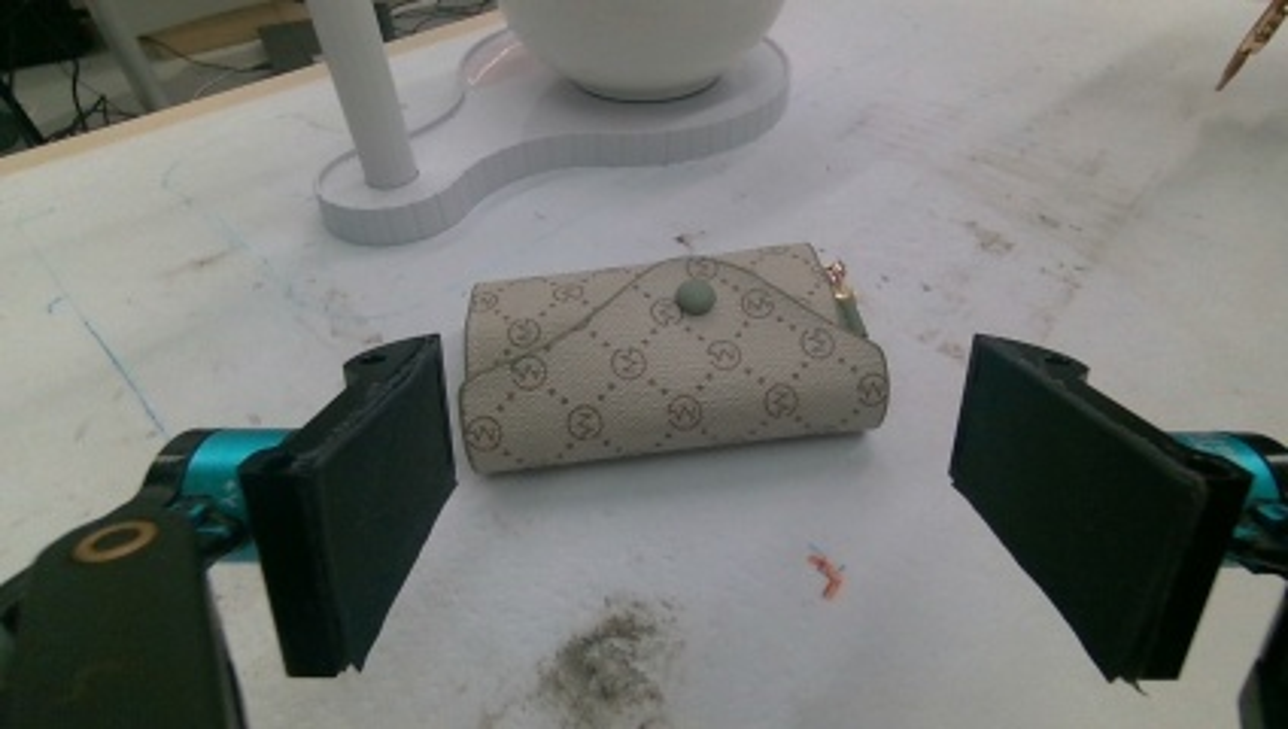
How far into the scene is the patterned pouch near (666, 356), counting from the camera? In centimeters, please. around 16.3 cm
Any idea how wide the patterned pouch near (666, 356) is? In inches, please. around 2.0 in
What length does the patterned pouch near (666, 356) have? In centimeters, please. around 10.1 cm
